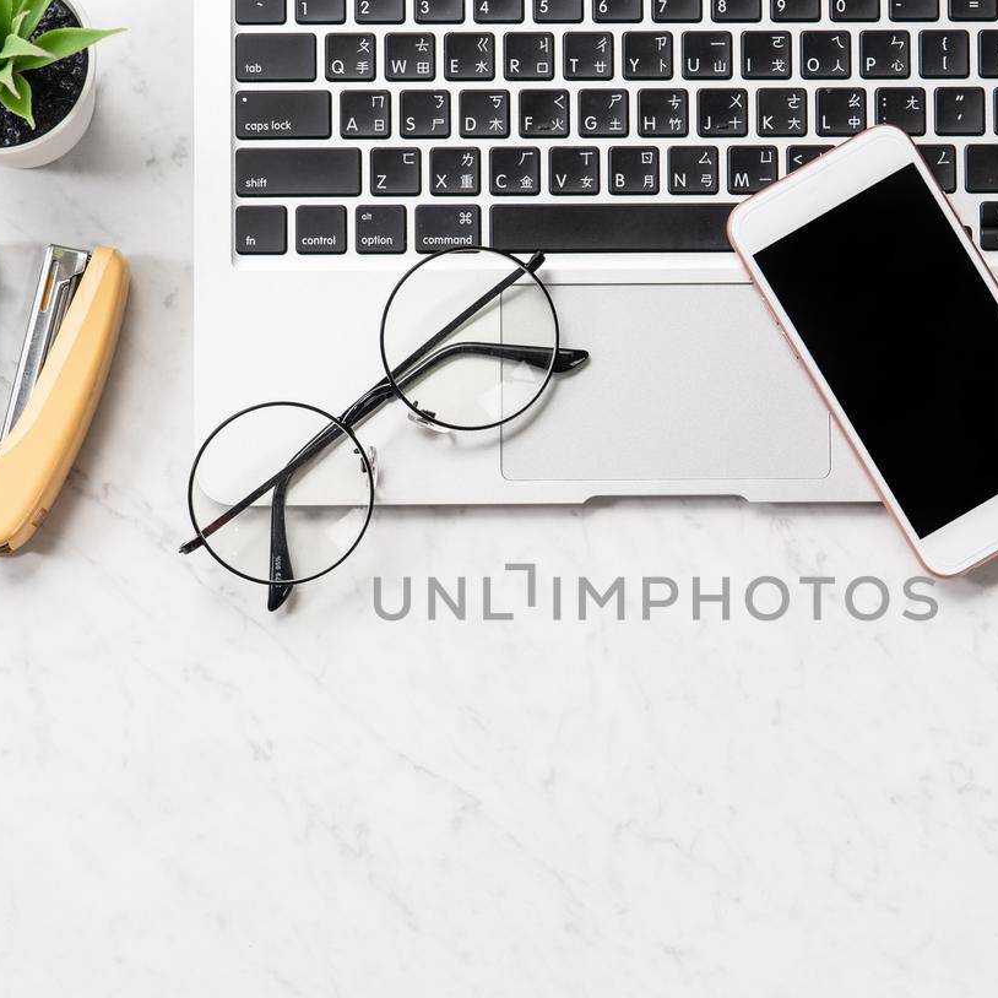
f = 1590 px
the round eyeglasses at pixel <323, 461> z-depth = 50.0 cm
the white smartphone at pixel <916, 353> depth value = 49.5 cm
the laptop key at pixel <611, 227> depth from viewpoint = 49.6 cm
d(the white smartphone at pixel <916, 353>, the laptop key at pixel <611, 227>) = 10.3 cm
3D distance between the white ceramic pot at pixel <58, 131> and the round eyeglasses at pixel <323, 461> = 12.8 cm
the yellow stapler at pixel <36, 399> camera depth = 49.8 cm
pixel <965, 798> → the yellow stapler at pixel <36, 399> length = 32.0 cm
